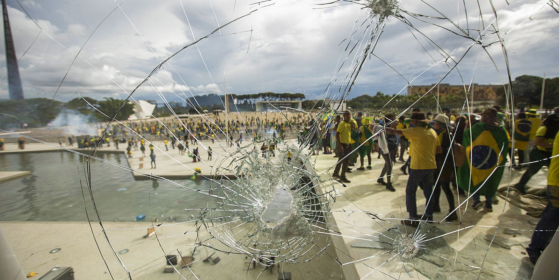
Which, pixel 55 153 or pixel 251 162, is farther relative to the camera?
pixel 55 153

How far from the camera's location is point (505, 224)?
7.64 ft

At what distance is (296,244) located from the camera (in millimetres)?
2027

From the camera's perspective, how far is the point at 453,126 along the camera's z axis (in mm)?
3016

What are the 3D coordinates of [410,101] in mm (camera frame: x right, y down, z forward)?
(1268, -374, 1907)

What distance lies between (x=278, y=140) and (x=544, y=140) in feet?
7.27

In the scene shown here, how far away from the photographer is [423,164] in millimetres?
2234

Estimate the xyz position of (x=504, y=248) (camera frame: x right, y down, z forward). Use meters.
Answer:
(2.21, 1.07, 1.93)

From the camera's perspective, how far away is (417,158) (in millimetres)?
2264

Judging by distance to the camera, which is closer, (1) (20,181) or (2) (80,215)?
(1) (20,181)

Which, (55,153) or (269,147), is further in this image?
(55,153)

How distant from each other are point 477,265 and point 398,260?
73 centimetres

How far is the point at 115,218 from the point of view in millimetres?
5617

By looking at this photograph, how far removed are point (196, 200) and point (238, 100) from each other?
17.7ft

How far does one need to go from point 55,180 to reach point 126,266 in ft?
12.1

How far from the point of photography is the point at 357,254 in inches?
74.4

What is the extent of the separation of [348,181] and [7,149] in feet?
15.3

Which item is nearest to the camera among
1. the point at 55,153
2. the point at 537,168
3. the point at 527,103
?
the point at 527,103

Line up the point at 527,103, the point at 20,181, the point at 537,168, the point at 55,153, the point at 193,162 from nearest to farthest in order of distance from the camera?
the point at 527,103 → the point at 537,168 → the point at 20,181 → the point at 55,153 → the point at 193,162

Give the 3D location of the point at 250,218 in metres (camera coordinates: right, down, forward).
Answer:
(-0.31, 0.83, 2.10)

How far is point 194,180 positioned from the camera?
620 centimetres

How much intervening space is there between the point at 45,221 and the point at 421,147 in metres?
7.16

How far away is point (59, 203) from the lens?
555 cm
